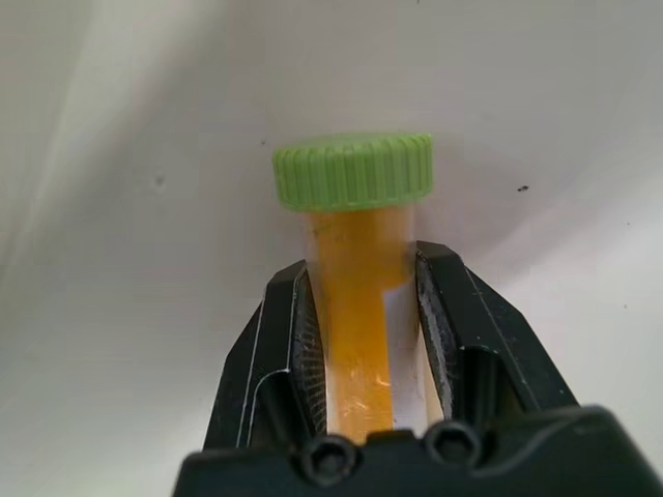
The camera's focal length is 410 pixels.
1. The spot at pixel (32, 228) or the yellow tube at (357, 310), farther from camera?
The spot at pixel (32, 228).
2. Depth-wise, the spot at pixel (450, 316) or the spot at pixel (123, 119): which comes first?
The spot at pixel (450, 316).
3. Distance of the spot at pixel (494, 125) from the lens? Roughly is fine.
9 cm.
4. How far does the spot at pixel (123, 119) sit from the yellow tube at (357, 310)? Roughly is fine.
7 cm.
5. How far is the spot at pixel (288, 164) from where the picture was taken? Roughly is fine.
8 cm.
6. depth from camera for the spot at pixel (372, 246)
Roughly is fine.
8 cm.
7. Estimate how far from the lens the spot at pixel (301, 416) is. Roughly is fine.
7 cm.
